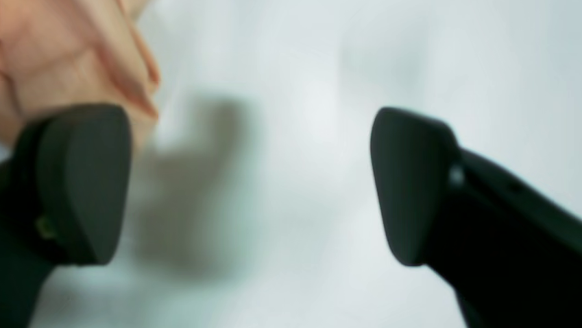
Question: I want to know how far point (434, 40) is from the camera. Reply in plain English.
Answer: The distance from the camera to point (434, 40) is 20.6 cm.

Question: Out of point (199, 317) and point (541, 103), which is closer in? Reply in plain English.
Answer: In the comparison between point (199, 317) and point (541, 103), the closer to the camera is point (199, 317).

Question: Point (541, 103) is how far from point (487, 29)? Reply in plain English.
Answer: A straight line from point (487, 29) to point (541, 103) would be 5.7 cm long.

